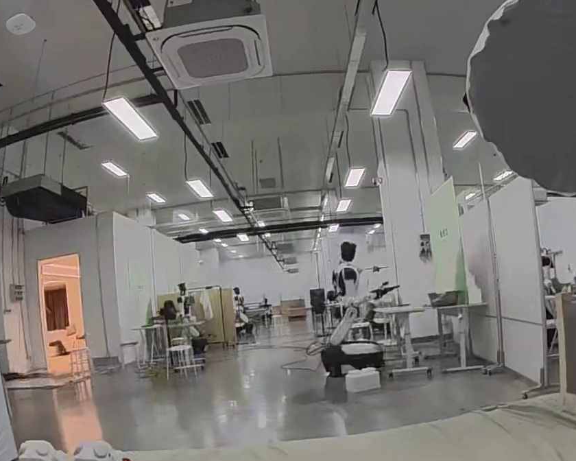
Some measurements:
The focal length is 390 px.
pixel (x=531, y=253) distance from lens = 2653 mm.
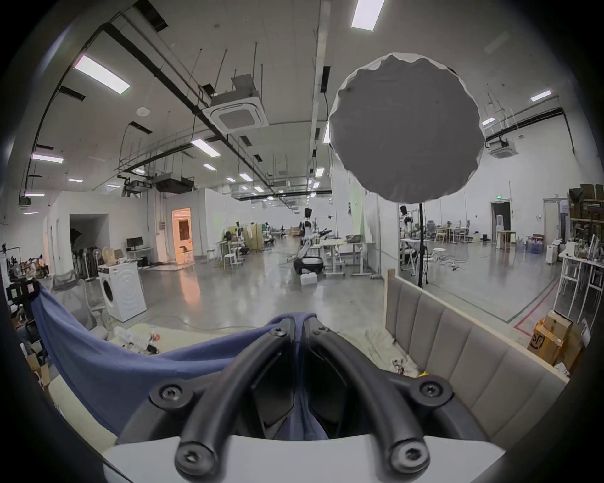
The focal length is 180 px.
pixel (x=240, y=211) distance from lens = 7762 mm.
